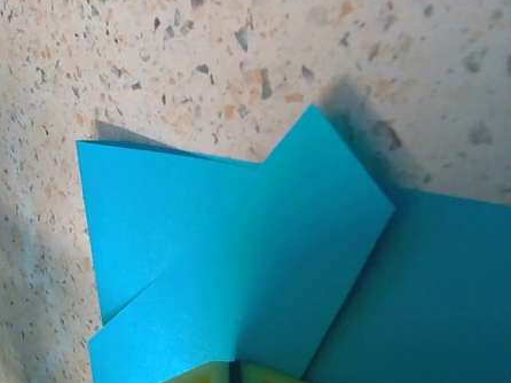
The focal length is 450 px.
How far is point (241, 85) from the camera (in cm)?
7.5
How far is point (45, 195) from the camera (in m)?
0.140
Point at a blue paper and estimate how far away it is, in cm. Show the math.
Location: (256, 294)
Edges: (193, 244), (312, 355)
Size in the image = √((312 - 193)² + (355 - 244)²) = 163 px
Real size ≈ 3.1 cm
Distance from the camera = focal length × real size / size in the image = 450 × 3.1 / 163 = 8.6 cm
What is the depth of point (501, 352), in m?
0.057
